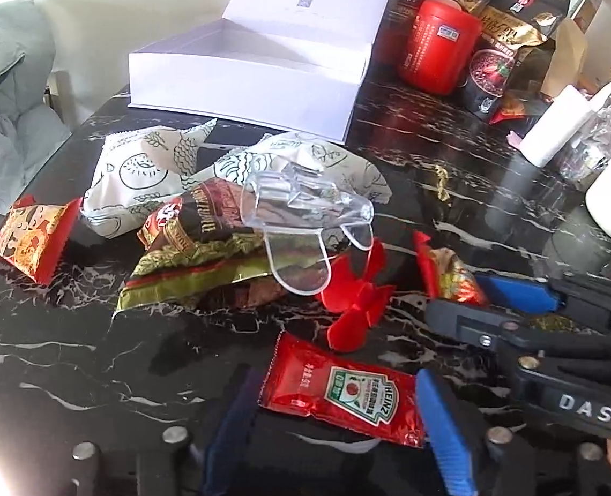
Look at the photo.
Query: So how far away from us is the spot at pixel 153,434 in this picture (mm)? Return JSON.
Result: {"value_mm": 113}
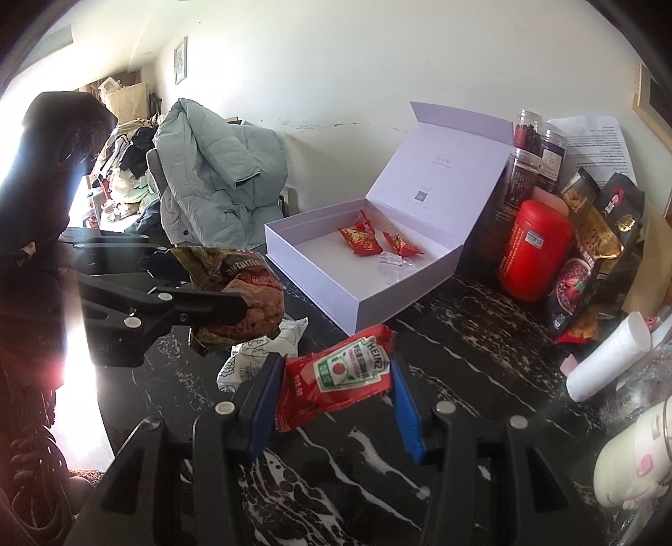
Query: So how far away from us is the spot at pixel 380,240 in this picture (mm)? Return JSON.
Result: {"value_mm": 469}
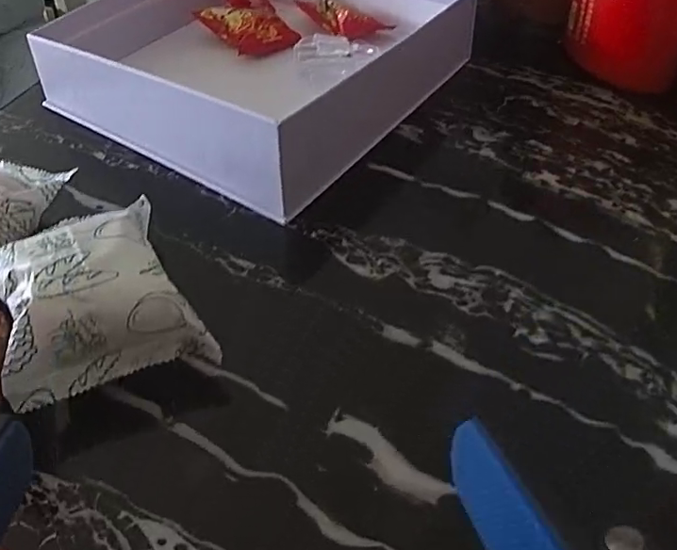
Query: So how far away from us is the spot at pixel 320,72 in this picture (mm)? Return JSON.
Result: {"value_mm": 373}
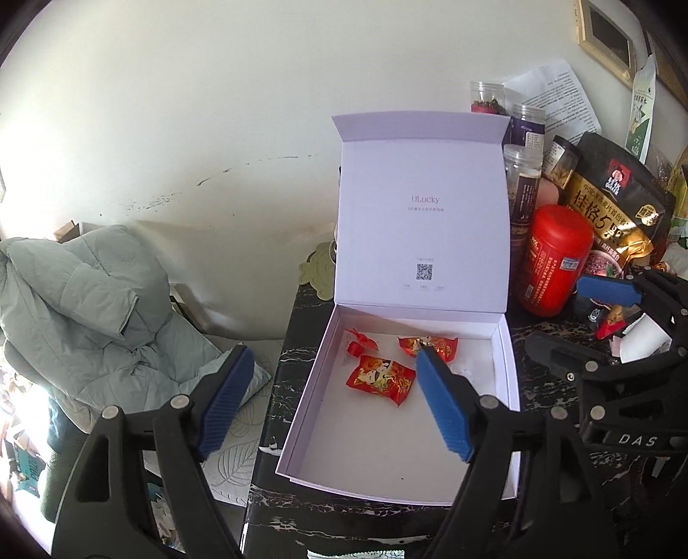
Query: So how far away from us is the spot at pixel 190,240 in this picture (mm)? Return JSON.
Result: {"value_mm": 589}
